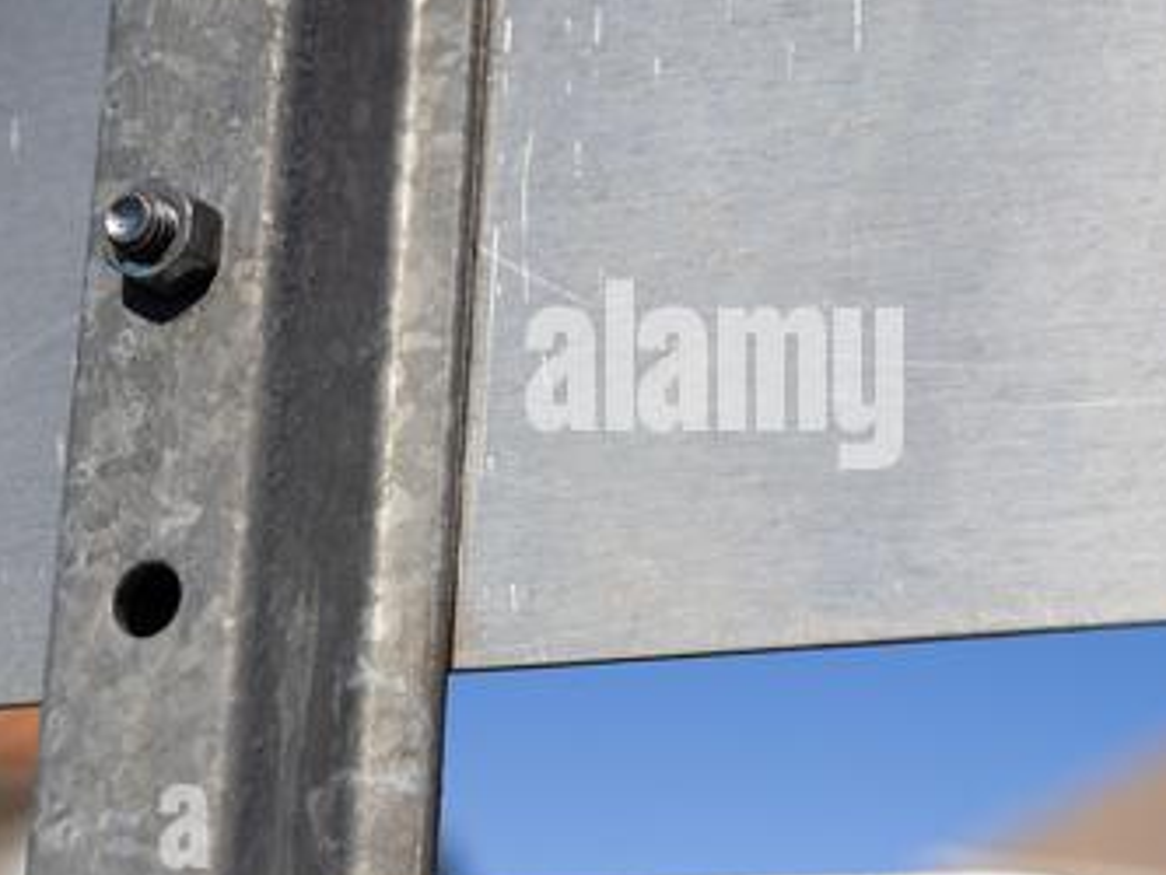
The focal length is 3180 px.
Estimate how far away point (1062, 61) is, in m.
0.419
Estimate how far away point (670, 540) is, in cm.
42.6
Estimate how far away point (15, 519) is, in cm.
46.4
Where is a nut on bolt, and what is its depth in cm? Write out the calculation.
Location: (162, 239)
Opposite edges: (103, 211), (215, 264)
Apparent size = √((215 - 103)² + (264 - 211)²) = 124 px
Actual size ≈ 1.6 cm
Depth = focal length × actual size / apparent size = 3180 × 1.6 / 124 = 41.0 cm
